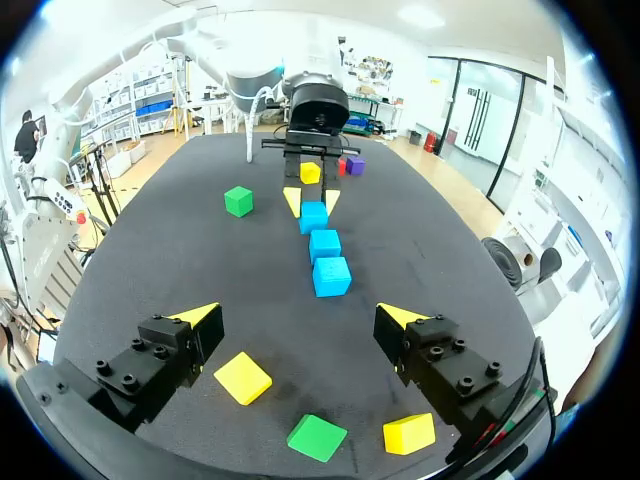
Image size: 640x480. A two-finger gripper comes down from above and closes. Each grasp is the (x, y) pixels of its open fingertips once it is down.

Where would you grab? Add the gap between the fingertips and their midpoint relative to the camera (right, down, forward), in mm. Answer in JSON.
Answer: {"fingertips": [[222, 203], [251, 213]], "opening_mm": 55, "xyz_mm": [-102, -35, 297]}

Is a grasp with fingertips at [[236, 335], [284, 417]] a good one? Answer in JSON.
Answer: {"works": true}

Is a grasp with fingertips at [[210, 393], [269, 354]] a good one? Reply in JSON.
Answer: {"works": true}

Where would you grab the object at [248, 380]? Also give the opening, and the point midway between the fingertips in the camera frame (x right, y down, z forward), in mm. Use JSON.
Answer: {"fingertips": [[225, 359], [271, 404]], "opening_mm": 54, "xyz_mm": [-46, 118, 131]}

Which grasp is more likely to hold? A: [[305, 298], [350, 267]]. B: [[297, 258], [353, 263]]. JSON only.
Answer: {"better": "A", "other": "slips"}

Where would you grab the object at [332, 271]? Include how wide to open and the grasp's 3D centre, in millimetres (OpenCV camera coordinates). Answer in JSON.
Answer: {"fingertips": [[304, 283], [352, 280]], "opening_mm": 52, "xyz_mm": [24, 52, 216]}

